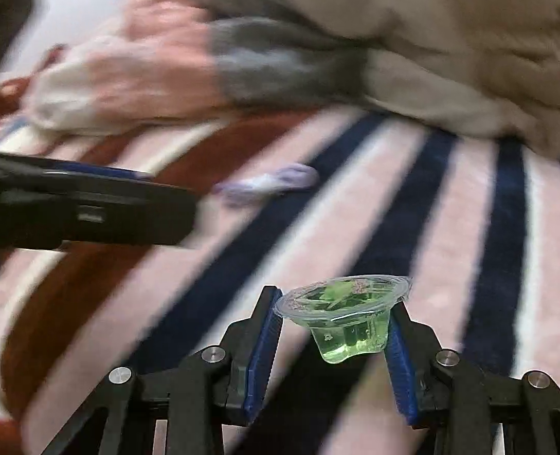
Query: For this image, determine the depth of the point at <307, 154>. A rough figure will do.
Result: 0.24 m.
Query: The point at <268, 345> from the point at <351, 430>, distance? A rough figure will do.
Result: 0.06 m.
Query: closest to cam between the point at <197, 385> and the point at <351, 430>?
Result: The point at <197, 385>.
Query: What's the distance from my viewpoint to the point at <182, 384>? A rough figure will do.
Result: 0.07 m.
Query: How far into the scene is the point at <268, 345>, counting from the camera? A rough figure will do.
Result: 0.09 m.
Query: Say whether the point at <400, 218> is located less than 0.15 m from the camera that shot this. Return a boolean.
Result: False
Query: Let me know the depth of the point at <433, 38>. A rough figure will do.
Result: 0.22 m.
